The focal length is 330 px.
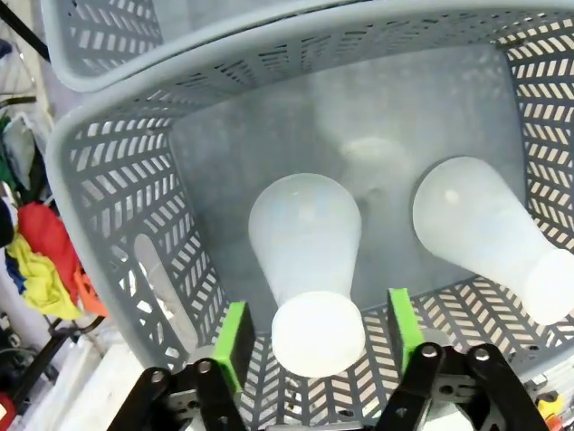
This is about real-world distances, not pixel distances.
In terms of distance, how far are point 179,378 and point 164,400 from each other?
0.035 feet

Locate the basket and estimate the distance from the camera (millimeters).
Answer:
(107, 234), 147 millimeters

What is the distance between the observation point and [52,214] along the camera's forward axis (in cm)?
103.3

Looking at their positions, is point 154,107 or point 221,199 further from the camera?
point 221,199

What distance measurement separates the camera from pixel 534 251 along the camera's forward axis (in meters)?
0.133

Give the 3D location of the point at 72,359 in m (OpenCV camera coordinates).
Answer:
(-1.056, 0.701, 1.266)

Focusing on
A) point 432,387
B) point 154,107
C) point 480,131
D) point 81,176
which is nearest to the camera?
point 432,387

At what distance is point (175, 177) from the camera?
9.29 inches

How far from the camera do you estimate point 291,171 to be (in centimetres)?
24.1

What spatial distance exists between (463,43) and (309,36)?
0.158 meters

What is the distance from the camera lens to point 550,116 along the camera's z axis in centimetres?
18.0

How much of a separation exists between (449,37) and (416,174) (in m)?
0.107

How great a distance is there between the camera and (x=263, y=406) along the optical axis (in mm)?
207

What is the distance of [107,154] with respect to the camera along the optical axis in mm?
156

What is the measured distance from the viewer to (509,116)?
22.0 cm

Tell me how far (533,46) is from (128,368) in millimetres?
1657

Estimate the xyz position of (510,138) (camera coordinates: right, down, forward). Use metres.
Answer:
(0.186, -0.065, 0.226)

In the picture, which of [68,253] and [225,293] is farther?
[68,253]
